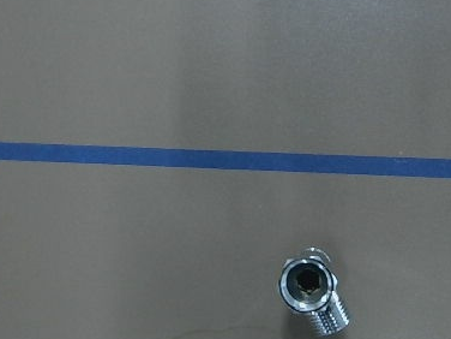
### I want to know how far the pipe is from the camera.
Close to 9.7 in.

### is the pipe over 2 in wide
No

